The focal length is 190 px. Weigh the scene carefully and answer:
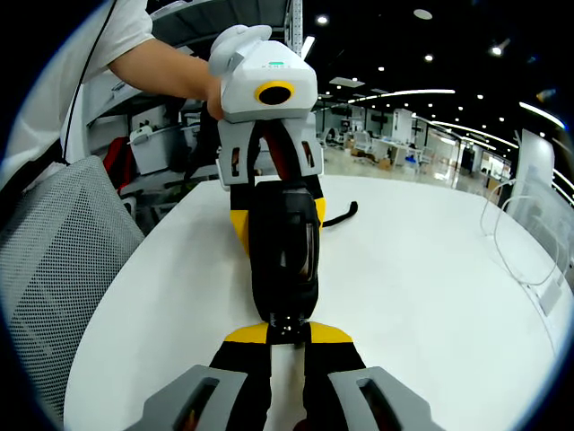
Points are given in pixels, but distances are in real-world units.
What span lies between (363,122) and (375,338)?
239.97 inches

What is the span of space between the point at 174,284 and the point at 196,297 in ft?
0.110

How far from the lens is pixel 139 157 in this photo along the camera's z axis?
2.980ft

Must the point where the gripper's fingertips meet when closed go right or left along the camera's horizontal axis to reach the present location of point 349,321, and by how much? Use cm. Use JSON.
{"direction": "right", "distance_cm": 4.2}

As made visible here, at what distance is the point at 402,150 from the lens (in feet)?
11.156

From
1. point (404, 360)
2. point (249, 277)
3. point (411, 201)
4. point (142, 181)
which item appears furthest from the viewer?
point (142, 181)

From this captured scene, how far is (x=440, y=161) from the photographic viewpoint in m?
3.548

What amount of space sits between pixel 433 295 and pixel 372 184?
339 millimetres

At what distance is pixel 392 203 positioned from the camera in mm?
325

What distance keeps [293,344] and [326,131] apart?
18.476 ft

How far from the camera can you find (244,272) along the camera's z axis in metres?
0.178

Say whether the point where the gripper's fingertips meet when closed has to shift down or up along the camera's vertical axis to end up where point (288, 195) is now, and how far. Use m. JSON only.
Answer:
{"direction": "up", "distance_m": 0.083}

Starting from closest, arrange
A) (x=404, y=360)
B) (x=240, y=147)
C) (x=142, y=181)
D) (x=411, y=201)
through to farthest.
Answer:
(x=404, y=360)
(x=240, y=147)
(x=411, y=201)
(x=142, y=181)

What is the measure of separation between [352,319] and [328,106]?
608.6 cm

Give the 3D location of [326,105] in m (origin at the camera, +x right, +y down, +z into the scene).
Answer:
(1.090, -3.723, 4.781)

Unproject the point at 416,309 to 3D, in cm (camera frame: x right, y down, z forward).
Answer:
(11.2, 7.1, 13.0)

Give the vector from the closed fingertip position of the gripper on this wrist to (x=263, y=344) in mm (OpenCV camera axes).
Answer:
(-16, -9, -50)

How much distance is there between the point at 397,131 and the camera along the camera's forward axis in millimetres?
4322

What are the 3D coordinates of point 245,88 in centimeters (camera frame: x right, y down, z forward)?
(-2.8, -9.0, 9.5)

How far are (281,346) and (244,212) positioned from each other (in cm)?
10.9

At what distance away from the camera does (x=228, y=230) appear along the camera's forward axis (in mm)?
247

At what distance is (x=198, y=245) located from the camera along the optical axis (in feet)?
0.700

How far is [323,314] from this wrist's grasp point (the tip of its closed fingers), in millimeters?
25

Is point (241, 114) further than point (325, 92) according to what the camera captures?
No

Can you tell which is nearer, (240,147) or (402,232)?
(240,147)

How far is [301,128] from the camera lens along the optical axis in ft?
0.515
